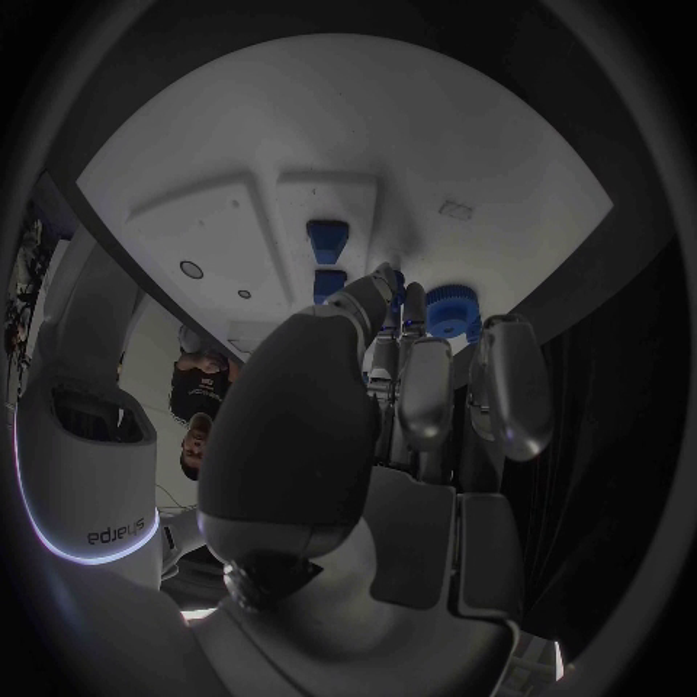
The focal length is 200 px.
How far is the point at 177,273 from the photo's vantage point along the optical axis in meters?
0.13

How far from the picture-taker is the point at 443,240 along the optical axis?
0.11 m

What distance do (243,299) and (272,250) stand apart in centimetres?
6.7

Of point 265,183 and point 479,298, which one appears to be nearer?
point 265,183

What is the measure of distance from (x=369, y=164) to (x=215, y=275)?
137 millimetres

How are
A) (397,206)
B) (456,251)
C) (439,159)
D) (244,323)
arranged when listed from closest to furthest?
(439,159), (397,206), (456,251), (244,323)

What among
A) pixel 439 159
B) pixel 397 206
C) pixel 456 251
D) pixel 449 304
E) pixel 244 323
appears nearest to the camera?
pixel 439 159

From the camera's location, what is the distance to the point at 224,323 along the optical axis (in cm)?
23.1

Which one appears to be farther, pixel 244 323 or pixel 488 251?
pixel 244 323

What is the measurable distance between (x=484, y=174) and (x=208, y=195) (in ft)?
0.49

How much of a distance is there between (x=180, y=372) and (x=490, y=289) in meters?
1.30

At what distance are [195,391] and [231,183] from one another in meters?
1.21

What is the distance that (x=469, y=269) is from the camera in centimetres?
13.0

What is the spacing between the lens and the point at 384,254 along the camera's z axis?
0.13m

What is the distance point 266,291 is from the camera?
0.16m

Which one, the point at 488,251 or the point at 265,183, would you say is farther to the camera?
the point at 488,251

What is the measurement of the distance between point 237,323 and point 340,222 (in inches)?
7.34

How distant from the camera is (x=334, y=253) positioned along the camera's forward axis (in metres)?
0.10

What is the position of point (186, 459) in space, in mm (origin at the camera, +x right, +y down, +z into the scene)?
(-865, 464, 757)

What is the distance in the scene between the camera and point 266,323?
22.5 cm

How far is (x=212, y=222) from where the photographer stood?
0.10 metres

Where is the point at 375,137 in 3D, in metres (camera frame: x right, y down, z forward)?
(0.011, -0.077, 0.069)

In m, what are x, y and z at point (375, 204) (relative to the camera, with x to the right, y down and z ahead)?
(0.013, -0.061, 0.092)
